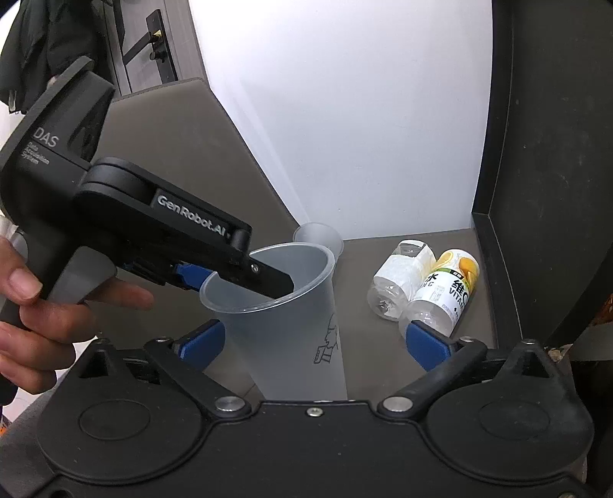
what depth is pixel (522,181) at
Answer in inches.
Estimated at 12.0 in.
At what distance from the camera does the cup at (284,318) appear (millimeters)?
It's about 139 mm away.
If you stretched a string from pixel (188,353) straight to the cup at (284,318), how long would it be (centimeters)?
My estimate is 5.7 cm.
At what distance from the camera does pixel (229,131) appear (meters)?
Around 0.423 m.
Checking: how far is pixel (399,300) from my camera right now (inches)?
The depth is 13.1 in.
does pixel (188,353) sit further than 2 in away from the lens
yes
